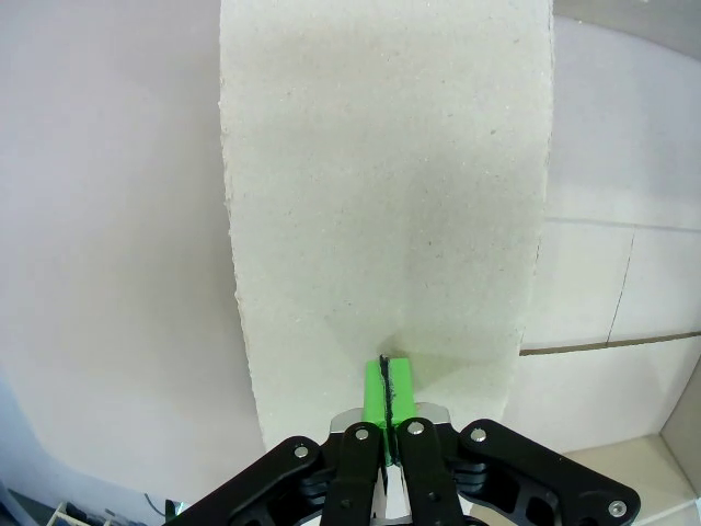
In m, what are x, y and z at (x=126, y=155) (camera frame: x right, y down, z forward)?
(-0.147, -0.074, 0.225)

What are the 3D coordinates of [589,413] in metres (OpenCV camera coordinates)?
(0.205, 0.124, 0.280)

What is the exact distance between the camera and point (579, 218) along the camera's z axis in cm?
22.0

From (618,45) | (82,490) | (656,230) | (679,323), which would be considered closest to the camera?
(618,45)

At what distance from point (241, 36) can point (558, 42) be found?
0.588ft

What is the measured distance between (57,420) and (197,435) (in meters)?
0.200

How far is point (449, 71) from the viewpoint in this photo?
4.56 inches

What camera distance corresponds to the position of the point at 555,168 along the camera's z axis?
21.0cm

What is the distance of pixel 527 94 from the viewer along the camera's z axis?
11.6 cm

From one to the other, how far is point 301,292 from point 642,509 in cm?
34.5

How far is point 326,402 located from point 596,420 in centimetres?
26.7

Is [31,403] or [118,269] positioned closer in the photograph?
[118,269]

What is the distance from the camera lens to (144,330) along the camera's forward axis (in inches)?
10.91

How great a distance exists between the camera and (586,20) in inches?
6.78

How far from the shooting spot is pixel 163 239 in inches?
9.72

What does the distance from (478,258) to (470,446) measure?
0.068m

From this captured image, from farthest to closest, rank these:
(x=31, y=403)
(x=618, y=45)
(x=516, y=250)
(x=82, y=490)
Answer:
(x=82, y=490), (x=31, y=403), (x=618, y=45), (x=516, y=250)

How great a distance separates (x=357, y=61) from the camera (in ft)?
0.381

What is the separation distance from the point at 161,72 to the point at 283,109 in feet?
0.460

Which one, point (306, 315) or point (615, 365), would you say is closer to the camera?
point (306, 315)

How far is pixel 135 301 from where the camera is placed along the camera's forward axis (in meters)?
0.268

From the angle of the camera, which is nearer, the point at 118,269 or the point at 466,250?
the point at 466,250

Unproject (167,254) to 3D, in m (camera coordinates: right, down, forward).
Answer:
(-0.124, -0.009, 0.251)
